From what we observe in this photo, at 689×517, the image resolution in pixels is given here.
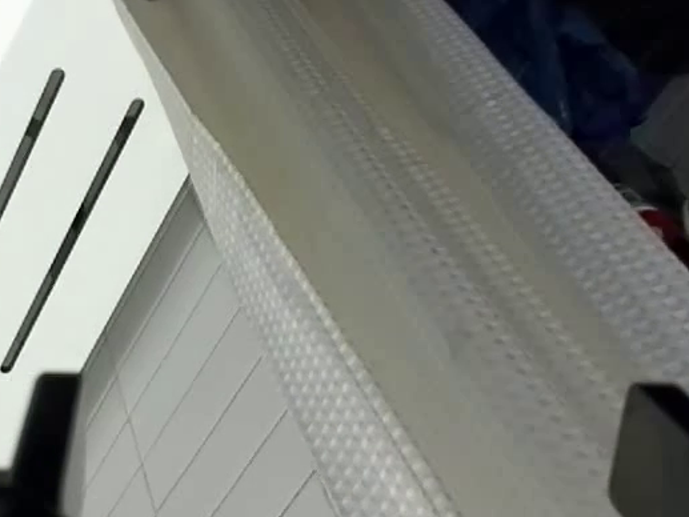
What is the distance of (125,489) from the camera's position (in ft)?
3.487

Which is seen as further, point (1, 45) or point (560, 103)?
point (560, 103)

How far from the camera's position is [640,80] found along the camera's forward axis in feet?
4.959

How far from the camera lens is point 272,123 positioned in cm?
57.1

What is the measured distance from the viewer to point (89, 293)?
3.614 ft

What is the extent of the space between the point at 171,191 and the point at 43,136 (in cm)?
15.5

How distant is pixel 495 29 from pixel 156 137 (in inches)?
24.73

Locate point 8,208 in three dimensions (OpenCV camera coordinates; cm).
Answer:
(-35.7, -5.5, 100.6)

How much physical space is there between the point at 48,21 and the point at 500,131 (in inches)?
19.27

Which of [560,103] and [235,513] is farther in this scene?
[560,103]

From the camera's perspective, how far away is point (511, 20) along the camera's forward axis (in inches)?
57.17

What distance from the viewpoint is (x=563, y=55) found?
1472 mm

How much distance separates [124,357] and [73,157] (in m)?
0.277

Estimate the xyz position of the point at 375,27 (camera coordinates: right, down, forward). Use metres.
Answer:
(0.020, -0.174, 0.761)

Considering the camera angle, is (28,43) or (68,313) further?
(68,313)

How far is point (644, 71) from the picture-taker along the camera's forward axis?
5.213ft

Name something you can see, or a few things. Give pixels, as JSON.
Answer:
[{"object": "curtain", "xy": [399, 200]}]

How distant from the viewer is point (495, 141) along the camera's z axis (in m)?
0.630
